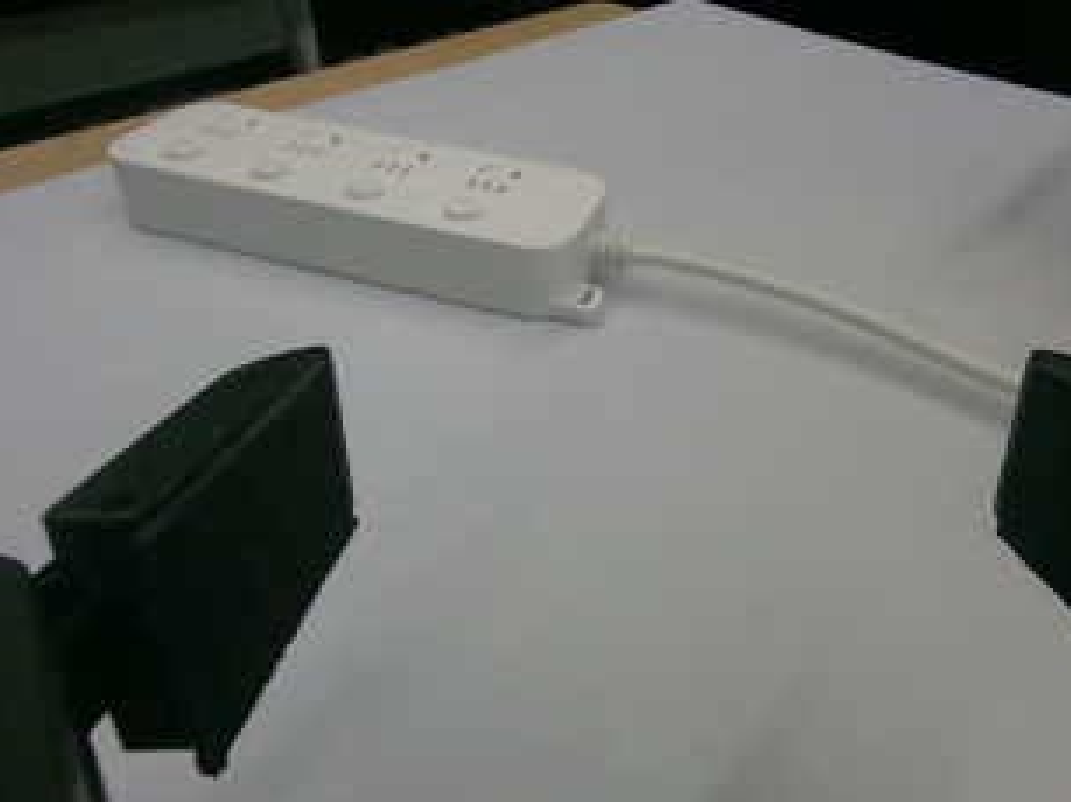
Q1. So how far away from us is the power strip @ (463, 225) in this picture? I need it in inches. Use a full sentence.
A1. The estimated depth of the power strip @ (463, 225) from the camera is 11.1 inches.

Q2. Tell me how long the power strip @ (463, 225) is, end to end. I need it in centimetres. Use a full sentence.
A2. The length of the power strip @ (463, 225) is about 20.0 centimetres.

